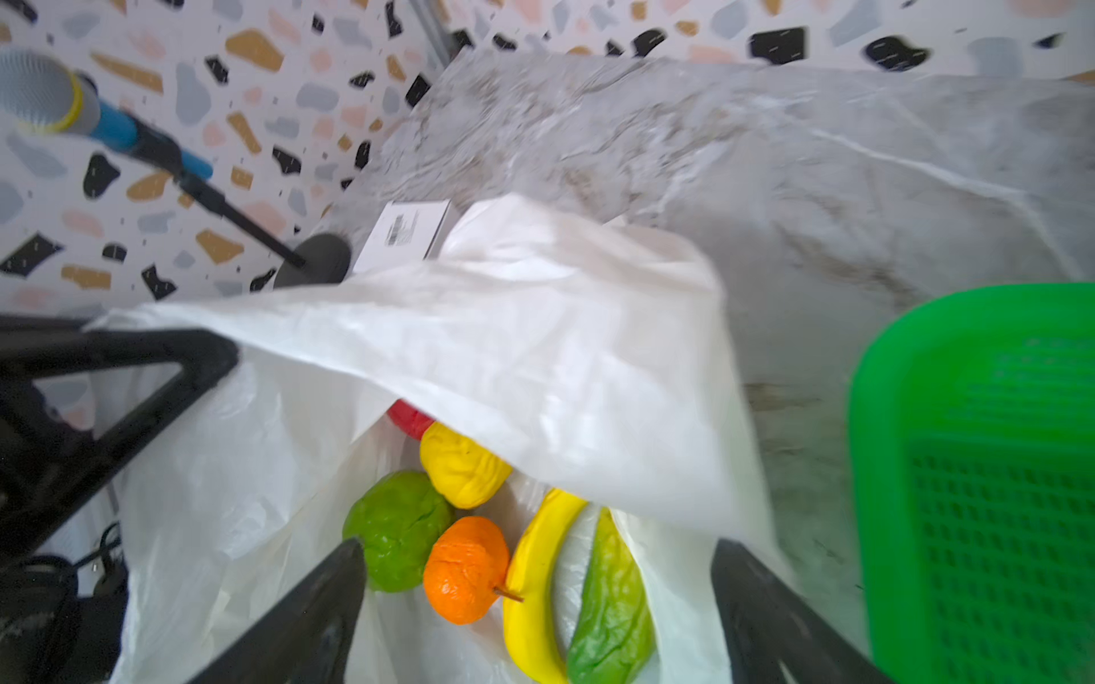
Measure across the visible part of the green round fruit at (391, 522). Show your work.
Actual size ≈ 6.0 cm
Edges: (367, 492), (425, 563)
Size in the image = √((425 − 367)² + (563 − 492)²) = 92 px
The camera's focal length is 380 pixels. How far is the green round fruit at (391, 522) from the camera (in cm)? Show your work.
Distance = focal length × actual size ÷ size in the image = 380 × 6.0 ÷ 92 = 24.8 cm
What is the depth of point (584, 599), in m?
0.224
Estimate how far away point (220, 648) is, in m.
0.177
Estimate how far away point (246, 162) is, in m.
0.541
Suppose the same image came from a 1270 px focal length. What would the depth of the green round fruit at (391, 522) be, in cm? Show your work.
Distance = focal length × actual size ÷ size in the image = 1270 × 6.0 ÷ 92 = 82.8 cm
